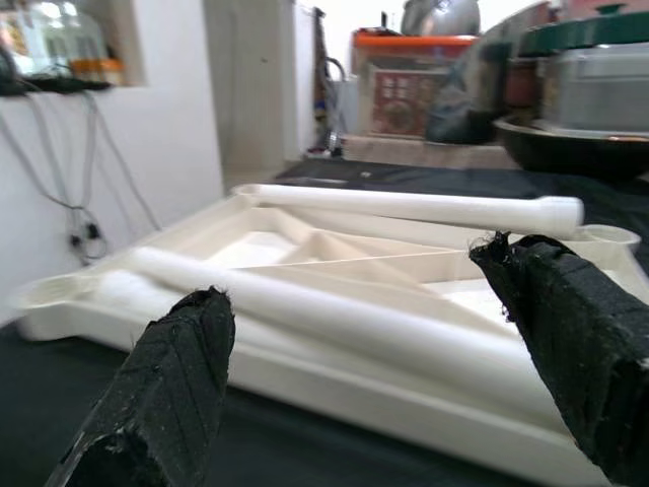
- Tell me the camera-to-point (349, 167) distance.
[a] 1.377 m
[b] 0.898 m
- b
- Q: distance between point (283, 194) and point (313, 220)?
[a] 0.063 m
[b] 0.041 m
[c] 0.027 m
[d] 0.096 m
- a
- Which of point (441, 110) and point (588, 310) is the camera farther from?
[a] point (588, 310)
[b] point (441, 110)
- b
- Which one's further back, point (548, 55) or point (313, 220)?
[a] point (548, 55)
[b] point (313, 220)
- a
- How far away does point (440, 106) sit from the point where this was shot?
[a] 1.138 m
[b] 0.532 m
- a
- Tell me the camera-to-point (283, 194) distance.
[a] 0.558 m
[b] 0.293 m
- a
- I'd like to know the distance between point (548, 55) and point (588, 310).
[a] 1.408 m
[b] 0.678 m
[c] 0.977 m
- c
